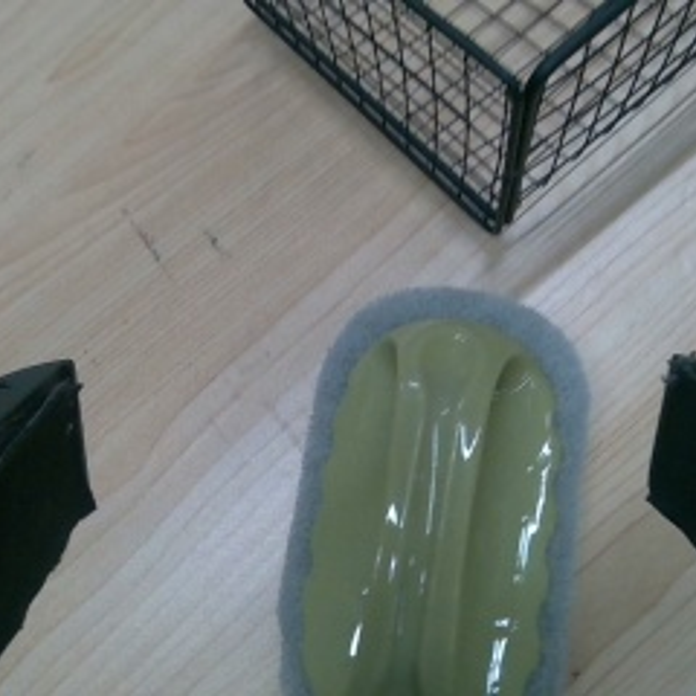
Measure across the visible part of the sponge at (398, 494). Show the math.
Actual size ~ 8.5 cm
Edge pixels: (298, 485), (576, 510)
Size in pixels = sqrt((576 - 298)**2 + (510 - 485)**2) = 279 px
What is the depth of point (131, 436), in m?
0.22
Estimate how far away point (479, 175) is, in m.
0.21
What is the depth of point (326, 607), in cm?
15.6
